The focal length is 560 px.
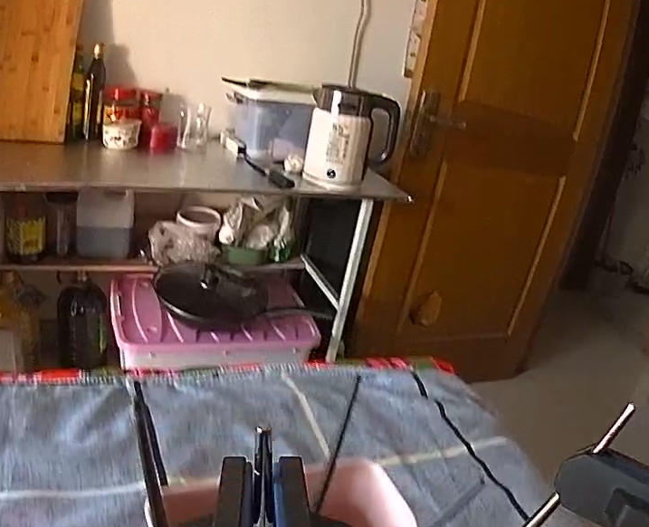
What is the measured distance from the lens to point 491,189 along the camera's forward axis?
5.375ft

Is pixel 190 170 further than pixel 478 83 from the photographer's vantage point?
No

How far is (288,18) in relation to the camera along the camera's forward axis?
5.043ft

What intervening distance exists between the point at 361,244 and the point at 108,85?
0.825 metres

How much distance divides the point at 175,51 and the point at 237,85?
0.836ft

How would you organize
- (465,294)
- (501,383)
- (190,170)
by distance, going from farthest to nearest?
1. (501,383)
2. (465,294)
3. (190,170)

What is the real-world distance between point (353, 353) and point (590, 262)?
2254mm

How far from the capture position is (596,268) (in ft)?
10.765

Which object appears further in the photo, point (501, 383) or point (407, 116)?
point (501, 383)

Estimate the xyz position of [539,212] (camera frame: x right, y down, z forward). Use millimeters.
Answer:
(722, -183, 1768)

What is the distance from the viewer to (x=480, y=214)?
5.464 ft

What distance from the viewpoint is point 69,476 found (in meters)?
0.421

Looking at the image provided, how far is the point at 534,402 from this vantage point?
200.1 cm

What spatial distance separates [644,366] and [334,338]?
1960mm

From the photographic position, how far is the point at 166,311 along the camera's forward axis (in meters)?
1.414

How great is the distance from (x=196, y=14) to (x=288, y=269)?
80.5 cm

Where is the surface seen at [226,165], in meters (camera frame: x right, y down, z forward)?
(-0.242, -0.251, 1.381)

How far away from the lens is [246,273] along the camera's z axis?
1572 millimetres

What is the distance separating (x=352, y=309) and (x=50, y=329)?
0.924 m

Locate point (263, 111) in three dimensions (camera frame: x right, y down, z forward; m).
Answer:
(-0.151, -0.396, 1.408)

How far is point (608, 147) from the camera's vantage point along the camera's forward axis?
2923 millimetres

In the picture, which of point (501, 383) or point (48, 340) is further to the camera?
point (501, 383)

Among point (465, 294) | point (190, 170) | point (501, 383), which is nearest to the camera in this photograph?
point (190, 170)
